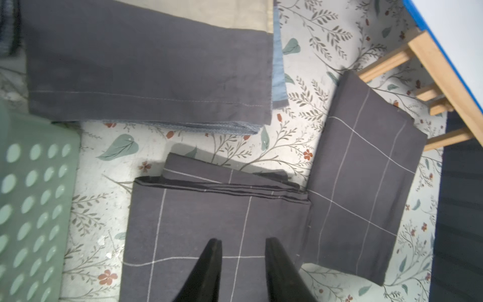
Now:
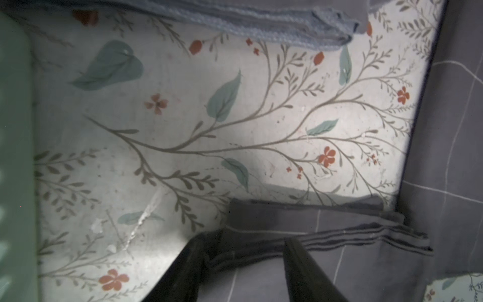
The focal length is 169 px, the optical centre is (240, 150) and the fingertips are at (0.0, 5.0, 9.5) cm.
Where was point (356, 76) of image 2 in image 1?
[273, 144]
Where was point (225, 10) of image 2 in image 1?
[184, 123]
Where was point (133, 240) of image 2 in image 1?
[123, 250]
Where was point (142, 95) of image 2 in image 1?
[136, 162]
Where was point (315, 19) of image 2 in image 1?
[234, 124]
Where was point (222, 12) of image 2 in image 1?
[183, 124]
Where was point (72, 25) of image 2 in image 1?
[102, 127]
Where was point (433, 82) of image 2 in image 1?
[324, 136]
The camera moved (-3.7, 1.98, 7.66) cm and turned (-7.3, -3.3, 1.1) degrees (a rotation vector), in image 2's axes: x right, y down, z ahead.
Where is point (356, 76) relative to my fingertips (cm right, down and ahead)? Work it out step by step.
In image 1: (273, 144)
Lens distortion: small
Corrected for the turn = (273, 144) rotated by (7.3, 3.3, -1.1) degrees = (283, 121)
Shift in x = 283 - 356 = -73 px
Pixels from centre = 283 - 240 = 43 px
Depth = (focal length * move right - pixels from centre * move ahead) / shift = (169 * (-3.7) - 43 * 7.66) / (-73) = (-625.3 - 329.38) / (-73) = -954.68 / (-73) = 13.1 cm
Right of the camera ≈ 9.0 cm
Down from the camera ≈ -5.4 cm
From the fingertips = (right, down, depth) - fingertips = (9.0, -5.4, 13.1) - (0.0, 5.0, 9.5) = (9.0, -10.4, 3.6) cm
If I closed now, would that point be between the fingertips? no
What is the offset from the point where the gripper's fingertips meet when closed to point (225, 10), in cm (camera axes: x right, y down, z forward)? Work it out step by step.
In image 1: (184, 123)
Lens distortion: small
Corrected for the turn = (184, 123) rotated by (7.3, 3.3, -1.1) degrees = (192, 102)
Shift in y = 102 - 10 = 92 px
Pixels from centre = 102 - 150 = -48 px
Depth = (focal length * move down - pixels from centre * move ahead) / shift = (169 * 1.98 - (-48) * 7.66) / 92 = (334.62 - (-367.68)) / 92 = 702.3 / 92 = 7.6 cm
Right of the camera ≈ -0.7 cm
Down from the camera ≈ -5.9 cm
From the fingertips = (right, down, depth) - fingertips = (-0.7, -5.9, 7.6) - (0.0, 5.0, 9.5) = (-0.7, -10.9, -1.9) cm
If I closed now, would that point be between the fingertips? no
